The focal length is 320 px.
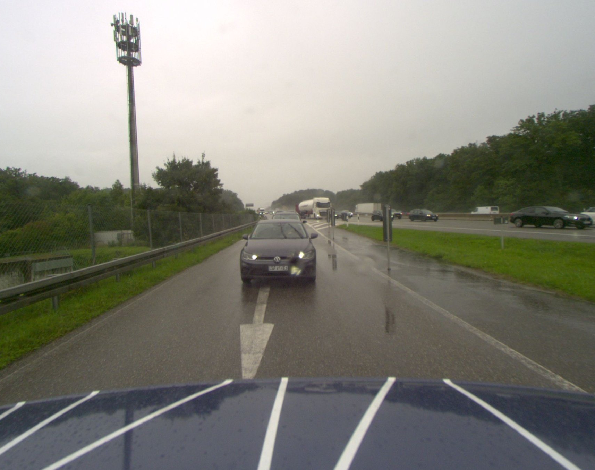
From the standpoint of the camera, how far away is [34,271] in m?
35.7

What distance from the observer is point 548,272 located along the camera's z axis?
26.9 feet

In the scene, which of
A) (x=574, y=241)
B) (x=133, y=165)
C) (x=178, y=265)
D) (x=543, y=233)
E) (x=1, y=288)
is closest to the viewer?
(x=178, y=265)

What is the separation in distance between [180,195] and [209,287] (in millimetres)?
18131

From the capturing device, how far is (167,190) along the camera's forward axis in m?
27.1

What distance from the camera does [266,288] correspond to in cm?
679

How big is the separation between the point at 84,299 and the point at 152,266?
6.75 ft

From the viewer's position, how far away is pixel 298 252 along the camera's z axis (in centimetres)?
678

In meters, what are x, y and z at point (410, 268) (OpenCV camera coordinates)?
(3.26, 0.97, 9.43)

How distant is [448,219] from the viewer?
148 feet

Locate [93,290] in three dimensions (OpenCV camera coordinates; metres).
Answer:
(-3.71, 0.99, 5.61)

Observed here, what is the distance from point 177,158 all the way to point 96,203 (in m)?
45.0

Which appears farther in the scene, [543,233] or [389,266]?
[543,233]

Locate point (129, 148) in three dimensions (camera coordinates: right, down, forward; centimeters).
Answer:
(-3384, -1729, 6120)

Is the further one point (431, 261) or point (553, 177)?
point (553, 177)

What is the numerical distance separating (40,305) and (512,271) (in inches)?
382

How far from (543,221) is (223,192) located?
75.6 ft

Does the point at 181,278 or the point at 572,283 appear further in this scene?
the point at 181,278

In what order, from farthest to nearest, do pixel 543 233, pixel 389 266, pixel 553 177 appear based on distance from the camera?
1. pixel 553 177
2. pixel 543 233
3. pixel 389 266

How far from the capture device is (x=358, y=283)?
7701 mm

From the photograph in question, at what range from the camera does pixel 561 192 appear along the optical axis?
76566 mm

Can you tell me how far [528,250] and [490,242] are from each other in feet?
6.99

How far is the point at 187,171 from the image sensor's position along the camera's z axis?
78.8 ft
